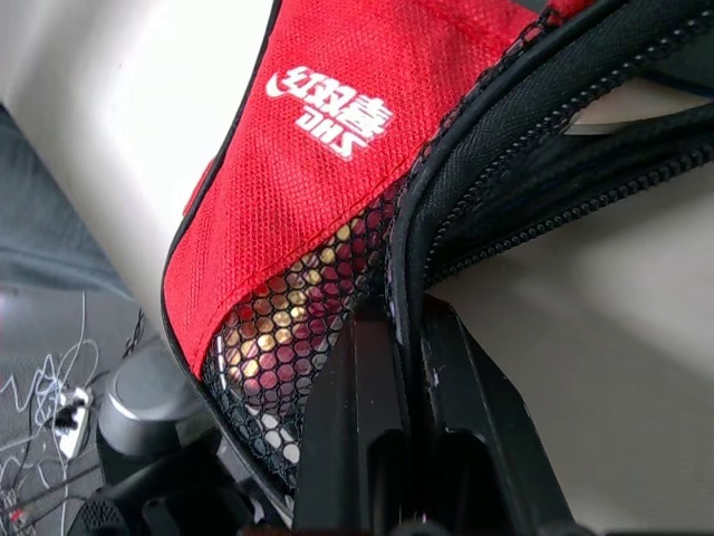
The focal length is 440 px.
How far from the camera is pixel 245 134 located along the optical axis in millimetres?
120

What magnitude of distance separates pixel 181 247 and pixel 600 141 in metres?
0.111

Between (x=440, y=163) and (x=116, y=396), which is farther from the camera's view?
(x=116, y=396)

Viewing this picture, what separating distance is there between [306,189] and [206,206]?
36mm

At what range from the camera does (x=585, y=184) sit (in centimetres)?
8.5

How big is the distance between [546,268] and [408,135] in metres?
0.044

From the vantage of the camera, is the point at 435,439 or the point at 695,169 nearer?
the point at 435,439

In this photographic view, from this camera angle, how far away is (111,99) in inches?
9.10

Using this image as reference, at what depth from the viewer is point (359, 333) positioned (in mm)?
73

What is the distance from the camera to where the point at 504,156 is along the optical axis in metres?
0.080

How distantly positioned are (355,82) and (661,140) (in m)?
0.068

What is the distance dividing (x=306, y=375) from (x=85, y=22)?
26.5 cm

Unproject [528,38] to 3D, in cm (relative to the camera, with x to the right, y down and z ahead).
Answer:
(3.1, -4.0, 7.6)

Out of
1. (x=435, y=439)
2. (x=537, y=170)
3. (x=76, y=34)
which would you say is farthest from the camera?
(x=76, y=34)

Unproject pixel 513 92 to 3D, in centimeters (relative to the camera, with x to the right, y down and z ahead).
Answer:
(2.8, -3.0, 7.6)

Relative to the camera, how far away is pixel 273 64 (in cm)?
12.5

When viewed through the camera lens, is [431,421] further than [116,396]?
No

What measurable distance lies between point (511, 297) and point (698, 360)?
0.122 ft

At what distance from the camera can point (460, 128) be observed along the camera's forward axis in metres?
0.079

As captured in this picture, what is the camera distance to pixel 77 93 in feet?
0.822

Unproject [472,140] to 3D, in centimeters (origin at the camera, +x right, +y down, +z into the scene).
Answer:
(2.2, -2.3, 7.9)

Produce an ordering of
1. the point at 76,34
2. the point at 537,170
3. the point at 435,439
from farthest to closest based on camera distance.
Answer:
the point at 76,34 → the point at 537,170 → the point at 435,439

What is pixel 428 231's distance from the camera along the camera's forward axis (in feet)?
0.269
